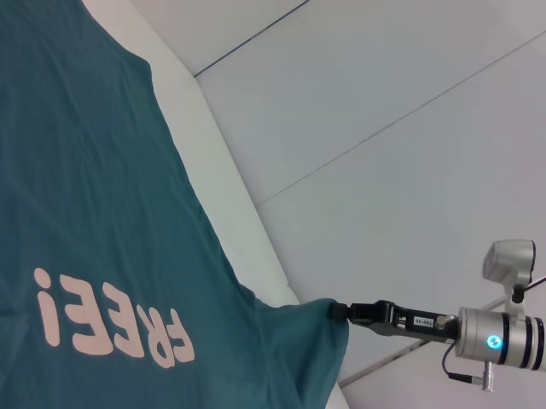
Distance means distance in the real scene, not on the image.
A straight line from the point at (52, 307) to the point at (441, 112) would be 86.8 centimetres long.
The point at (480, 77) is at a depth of 99.6 centimetres.
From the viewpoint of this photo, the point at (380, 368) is 88.4 centimetres away.
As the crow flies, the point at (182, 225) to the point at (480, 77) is 69.8 centimetres.
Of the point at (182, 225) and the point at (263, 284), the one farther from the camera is the point at (263, 284).
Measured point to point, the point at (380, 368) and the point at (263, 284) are 26.8 centimetres apart.
